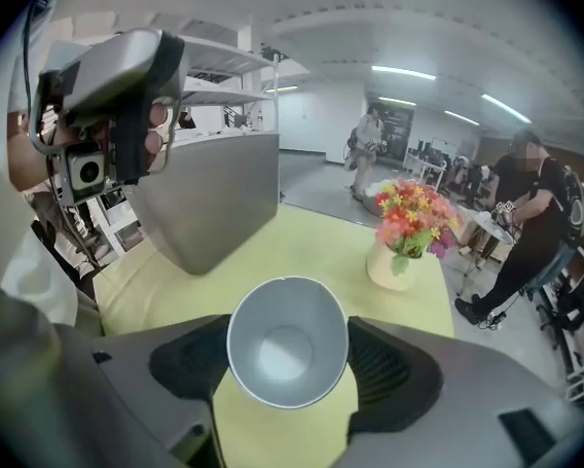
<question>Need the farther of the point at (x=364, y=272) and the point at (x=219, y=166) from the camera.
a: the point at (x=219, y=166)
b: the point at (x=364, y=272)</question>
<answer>b</answer>
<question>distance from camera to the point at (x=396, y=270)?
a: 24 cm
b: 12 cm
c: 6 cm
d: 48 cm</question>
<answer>a</answer>
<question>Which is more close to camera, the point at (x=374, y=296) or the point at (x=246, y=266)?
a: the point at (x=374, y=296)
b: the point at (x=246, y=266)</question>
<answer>a</answer>
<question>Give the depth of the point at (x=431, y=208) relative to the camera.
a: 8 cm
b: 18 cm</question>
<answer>b</answer>
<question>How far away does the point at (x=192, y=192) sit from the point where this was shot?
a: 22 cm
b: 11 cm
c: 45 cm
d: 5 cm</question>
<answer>a</answer>
